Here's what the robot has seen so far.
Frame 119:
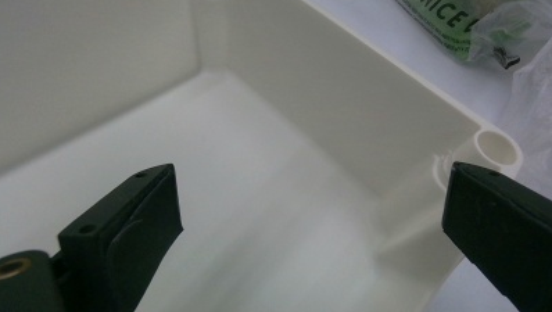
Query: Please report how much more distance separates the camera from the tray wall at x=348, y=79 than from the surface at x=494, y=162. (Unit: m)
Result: Approx. 0.040 m
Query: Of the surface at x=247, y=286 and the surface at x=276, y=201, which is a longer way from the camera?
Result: The surface at x=276, y=201
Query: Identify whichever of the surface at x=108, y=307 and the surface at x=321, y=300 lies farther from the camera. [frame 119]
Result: The surface at x=321, y=300
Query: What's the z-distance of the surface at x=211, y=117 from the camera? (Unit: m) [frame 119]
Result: Approx. 0.199 m
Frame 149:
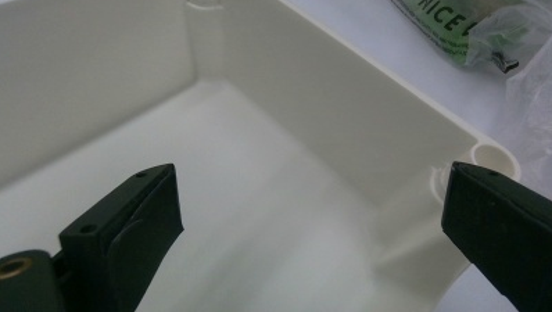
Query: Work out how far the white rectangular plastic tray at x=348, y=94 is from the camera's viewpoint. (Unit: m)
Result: Approx. 0.150 m
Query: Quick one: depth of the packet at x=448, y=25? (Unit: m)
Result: Approx. 0.270 m
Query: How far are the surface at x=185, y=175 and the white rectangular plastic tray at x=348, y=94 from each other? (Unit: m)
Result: Approx. 0.104 m
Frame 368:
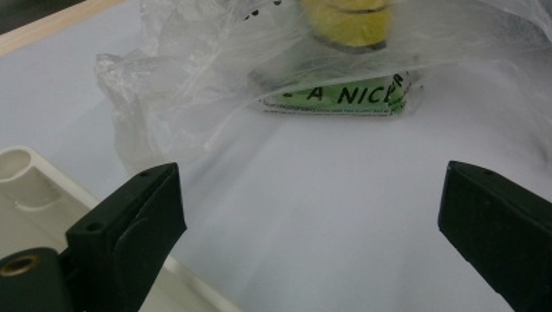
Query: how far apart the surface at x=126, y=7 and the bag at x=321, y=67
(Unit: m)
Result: Approx. 0.249 m
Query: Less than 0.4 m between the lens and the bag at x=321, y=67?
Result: Yes
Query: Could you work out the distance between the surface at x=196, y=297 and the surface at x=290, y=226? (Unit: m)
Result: Approx. 0.104 m
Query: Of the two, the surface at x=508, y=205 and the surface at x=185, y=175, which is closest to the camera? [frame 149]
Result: The surface at x=508, y=205
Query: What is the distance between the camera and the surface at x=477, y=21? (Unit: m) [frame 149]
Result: Approx. 0.261 m
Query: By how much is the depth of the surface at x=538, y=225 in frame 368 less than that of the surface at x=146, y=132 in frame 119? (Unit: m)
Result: 0.125 m
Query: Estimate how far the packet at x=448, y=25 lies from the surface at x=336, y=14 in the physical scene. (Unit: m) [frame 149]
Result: Approx. 0.103 m
